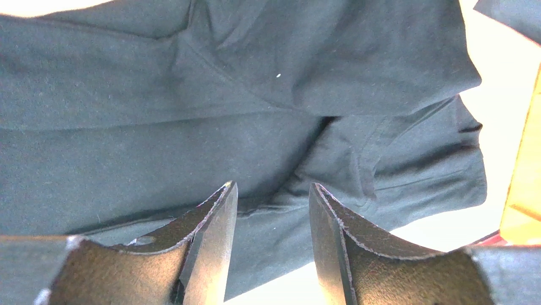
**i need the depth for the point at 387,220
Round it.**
The point at 387,220 appears at a camera distance of 30 centimetres.

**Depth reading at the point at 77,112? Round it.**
Relative to the camera, the point at 77,112 sits at a depth of 17 centimetres.

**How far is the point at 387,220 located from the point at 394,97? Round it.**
The distance of the point at 387,220 from the point at 394,97 is about 16 centimetres.

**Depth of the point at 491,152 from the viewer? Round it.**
The point at 491,152 has a depth from the camera of 32 centimetres.

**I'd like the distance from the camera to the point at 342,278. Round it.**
The camera is separated from the point at 342,278 by 8 centimetres.

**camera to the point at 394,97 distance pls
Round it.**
The camera's distance to the point at 394,97 comes out to 19 centimetres.

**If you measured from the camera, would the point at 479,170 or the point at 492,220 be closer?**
The point at 479,170 and the point at 492,220 differ in depth, and the closer of them is the point at 479,170.

